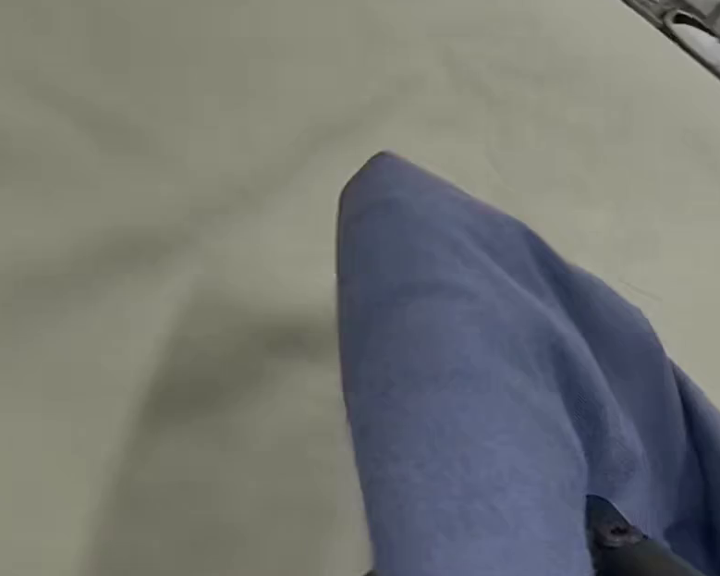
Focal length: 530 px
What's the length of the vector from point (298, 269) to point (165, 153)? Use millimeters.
65 mm
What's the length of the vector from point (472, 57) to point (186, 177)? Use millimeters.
218 mm
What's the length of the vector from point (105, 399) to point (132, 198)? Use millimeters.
66 mm
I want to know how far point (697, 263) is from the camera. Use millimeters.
273 mm
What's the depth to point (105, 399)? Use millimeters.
130 mm
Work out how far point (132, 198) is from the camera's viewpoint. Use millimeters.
165 mm
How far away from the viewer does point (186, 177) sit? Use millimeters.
177 mm
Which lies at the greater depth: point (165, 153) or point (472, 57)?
point (472, 57)
